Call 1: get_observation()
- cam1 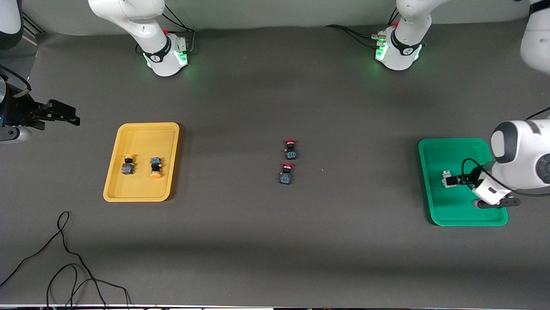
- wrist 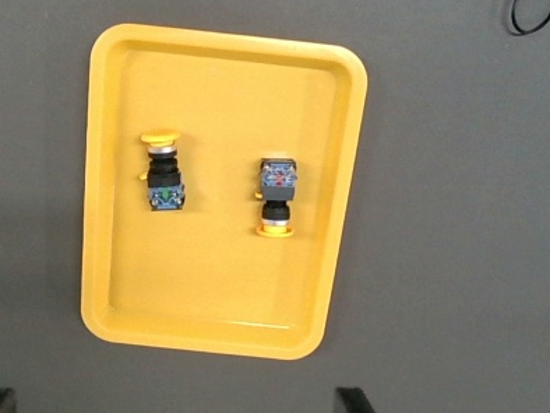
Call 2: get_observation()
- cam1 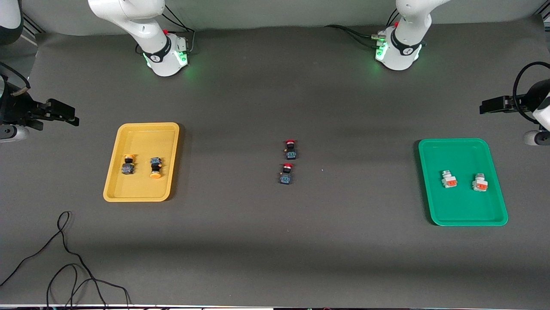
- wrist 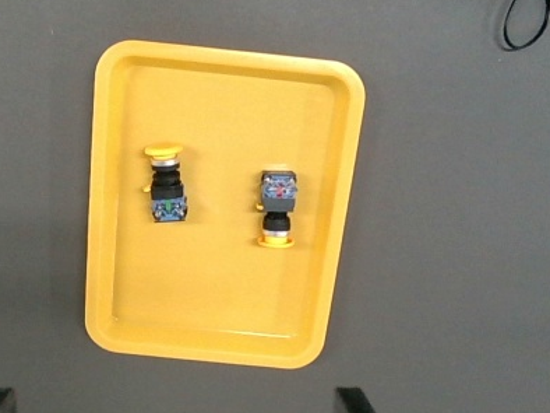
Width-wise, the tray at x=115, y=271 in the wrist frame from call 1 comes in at twenty-seven centimetres.
